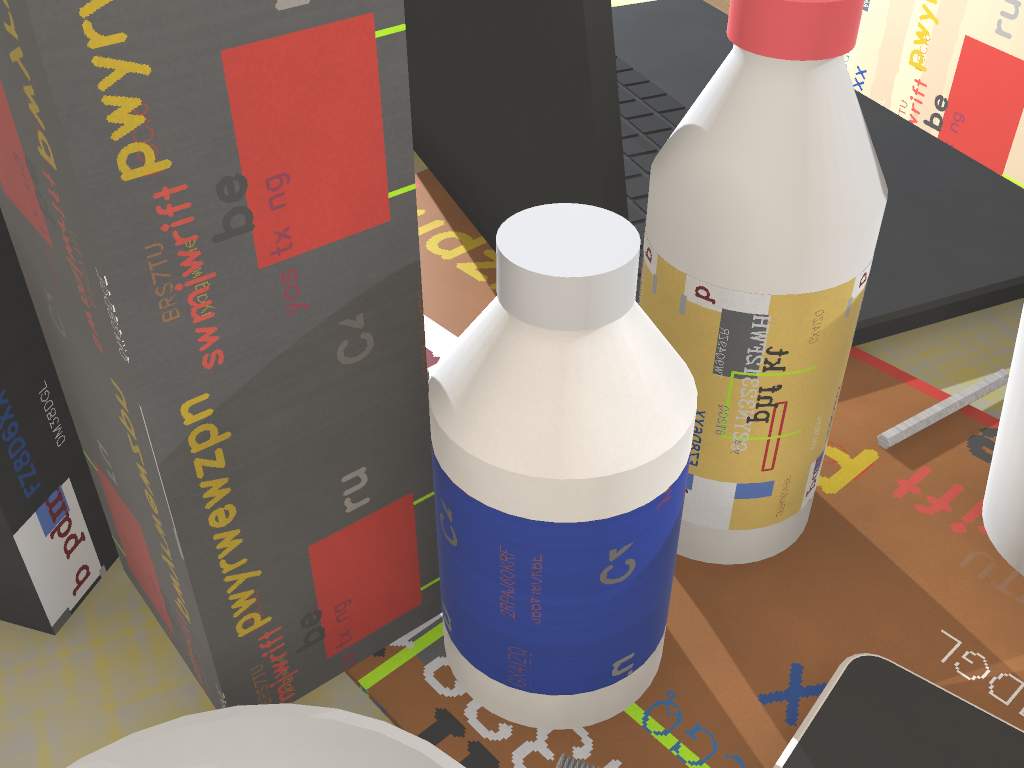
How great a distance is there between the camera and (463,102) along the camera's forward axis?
41.7 cm

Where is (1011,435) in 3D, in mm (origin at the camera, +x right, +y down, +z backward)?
(144, 15, -303)

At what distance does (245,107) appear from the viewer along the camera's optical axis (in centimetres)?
18.6

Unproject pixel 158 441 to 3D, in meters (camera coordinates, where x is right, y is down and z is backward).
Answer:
(-0.070, 0.011, -0.210)

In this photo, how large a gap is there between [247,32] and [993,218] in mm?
380

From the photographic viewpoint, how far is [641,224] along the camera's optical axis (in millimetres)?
455

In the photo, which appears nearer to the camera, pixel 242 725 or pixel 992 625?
pixel 242 725

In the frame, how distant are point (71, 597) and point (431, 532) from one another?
0.11 metres

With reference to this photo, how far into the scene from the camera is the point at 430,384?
0.24 meters

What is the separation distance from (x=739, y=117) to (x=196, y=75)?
12.8 cm

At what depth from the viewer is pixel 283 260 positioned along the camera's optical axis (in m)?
0.21

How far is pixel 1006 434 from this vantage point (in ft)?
1.01

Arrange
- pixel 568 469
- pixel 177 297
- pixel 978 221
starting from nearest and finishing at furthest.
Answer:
pixel 177 297
pixel 568 469
pixel 978 221

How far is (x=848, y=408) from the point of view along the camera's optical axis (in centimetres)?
37.8

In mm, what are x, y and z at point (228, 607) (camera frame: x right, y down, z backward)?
(-66, 52, -247)

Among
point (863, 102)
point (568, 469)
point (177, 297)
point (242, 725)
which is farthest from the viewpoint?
point (863, 102)

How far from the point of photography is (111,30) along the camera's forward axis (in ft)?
0.54

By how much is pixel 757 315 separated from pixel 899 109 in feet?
2.51

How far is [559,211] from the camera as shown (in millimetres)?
228

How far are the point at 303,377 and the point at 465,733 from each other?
0.11m

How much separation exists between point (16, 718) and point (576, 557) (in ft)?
0.53

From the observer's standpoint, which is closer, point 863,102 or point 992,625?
point 992,625

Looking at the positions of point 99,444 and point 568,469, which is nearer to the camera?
point 568,469
